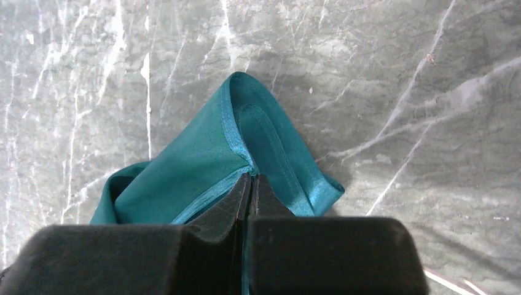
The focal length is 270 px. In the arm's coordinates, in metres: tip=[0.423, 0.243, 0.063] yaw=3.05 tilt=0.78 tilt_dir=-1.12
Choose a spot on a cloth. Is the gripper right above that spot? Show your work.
Cloth: pixel (239, 138)
Going straight down, the gripper lands at: (278, 165)
Gap right in the picture ≈ -0.014 m
Gap up in the picture ≈ 0.021 m
Picture right, in the arm's axes = (cos(yaw), sin(yaw)) = (cos(3.05), sin(3.05)) = (-0.996, 0.091)
Picture up, in the arm's axes = (-sin(yaw), cos(yaw)) = (-0.091, -0.996)
Move = gap right × picture right + gap up × picture up = -0.014 × (-0.996, 0.091) + 0.021 × (-0.091, -0.996) = (0.012, -0.022) m
Goal = tip + move = (0.423, 0.243) + (0.012, -0.022) = (0.435, 0.221) m
Length of the move = √(0.012² + (-0.022)²) = 0.025 m
Lined up (within 0.02 m)? 0.025 ≥ 0.02, so no
